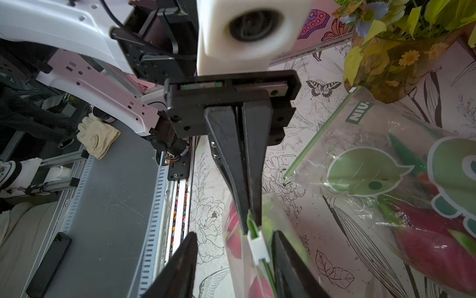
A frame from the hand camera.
Q: Where does the bag seen at (379, 159) sit laterally compared with the fingertips? Reply in plain English.
A: Should be 25.3 cm right.
Q: If the gripper moves 14 cm in the direction it points, is it still short of the bag seen at (379, 159), or not? True or false?
A: true
